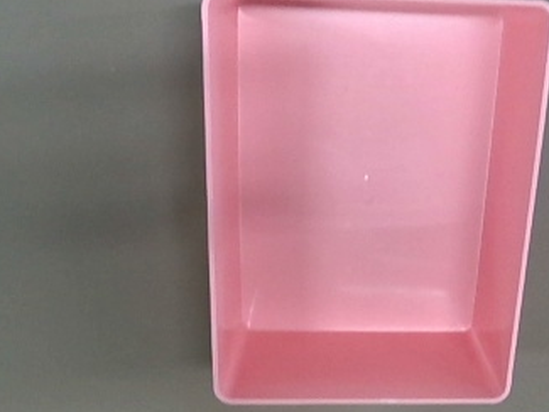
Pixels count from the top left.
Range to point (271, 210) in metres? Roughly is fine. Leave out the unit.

0.59

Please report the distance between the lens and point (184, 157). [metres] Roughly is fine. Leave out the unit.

0.57

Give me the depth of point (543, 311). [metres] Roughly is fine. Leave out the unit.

0.60

